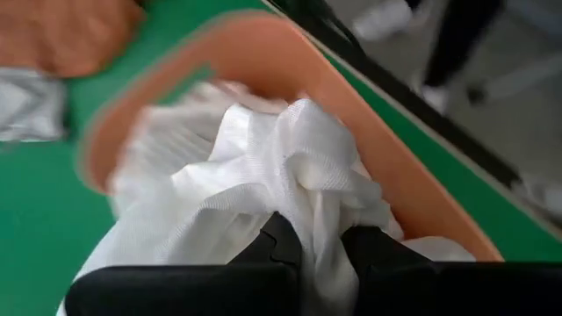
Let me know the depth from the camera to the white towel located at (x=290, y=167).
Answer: approx. 0.088 meters
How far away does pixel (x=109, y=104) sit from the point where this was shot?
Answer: approx. 0.350 meters
